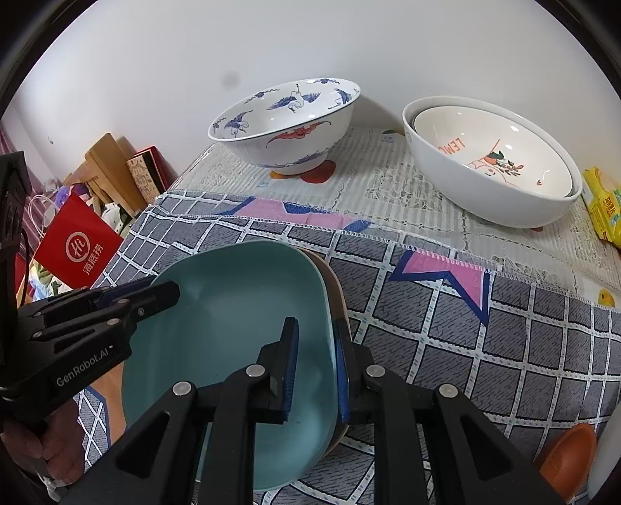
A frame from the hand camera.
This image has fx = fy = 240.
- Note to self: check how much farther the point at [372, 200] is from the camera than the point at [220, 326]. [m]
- 0.065 meters
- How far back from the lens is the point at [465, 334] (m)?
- 0.134 meters
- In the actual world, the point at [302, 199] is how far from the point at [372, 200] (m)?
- 0.071 meters
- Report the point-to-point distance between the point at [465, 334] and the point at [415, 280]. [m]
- 0.054 meters
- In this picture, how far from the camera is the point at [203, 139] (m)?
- 0.438 meters
